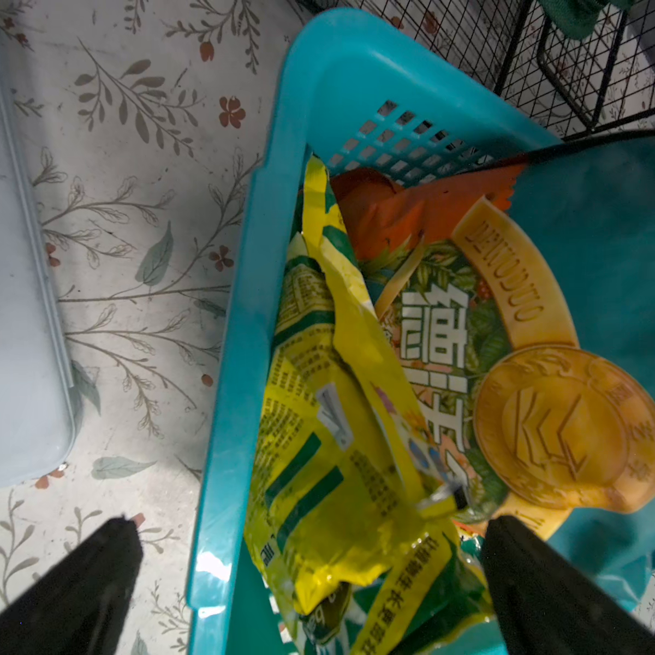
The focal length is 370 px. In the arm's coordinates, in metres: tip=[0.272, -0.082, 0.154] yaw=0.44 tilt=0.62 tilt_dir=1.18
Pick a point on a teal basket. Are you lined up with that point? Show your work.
Teal basket: pixel (374, 105)
Where the gripper would land if lowered straight down: (258, 475)
Error right in the picture ~ 0.059 m
Error up in the picture ~ 0.133 m
Picture right, in the arm's axes = (cos(yaw), sin(yaw)) = (cos(0.44), sin(0.44)) = (0.905, 0.426)
Picture up, in the arm's axes = (-sin(yaw), cos(yaw)) = (-0.426, 0.905)
Move = error right * picture right + error up * picture up = 0.059 * (0.905, 0.426) + 0.133 * (-0.426, 0.905) = (-0.003, 0.145) m
New position = tip + move = (0.272, -0.082) + (-0.003, 0.145) = (0.269, 0.063) m
Length of the move = sqrt((-0.003)**2 + 0.145**2) = 0.145 m
Lined up (within 0.02 m)? 0.145 >= 0.02, so no
